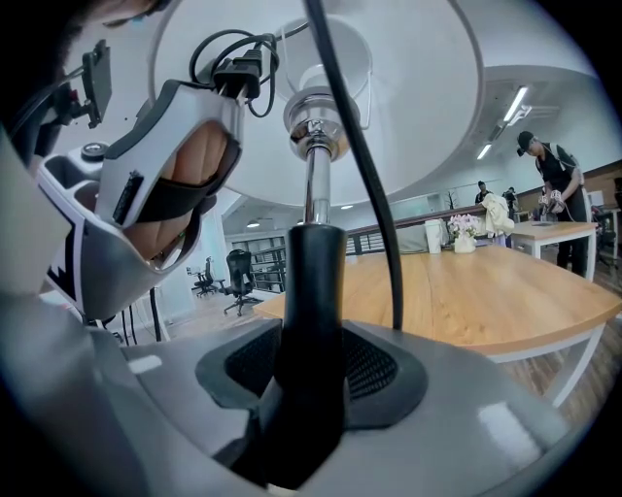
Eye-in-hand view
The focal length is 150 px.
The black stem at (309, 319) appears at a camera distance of 3.5 inches.
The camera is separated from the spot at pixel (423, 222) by 36.0 inches.
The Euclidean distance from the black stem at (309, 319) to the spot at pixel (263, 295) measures 109.1 inches.
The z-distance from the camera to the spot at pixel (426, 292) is 13.2 inches.
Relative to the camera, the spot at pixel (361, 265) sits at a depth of 33.9 inches.
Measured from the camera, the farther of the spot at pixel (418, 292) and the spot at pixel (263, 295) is the spot at pixel (263, 295).
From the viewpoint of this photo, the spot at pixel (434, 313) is 9.5 inches away.
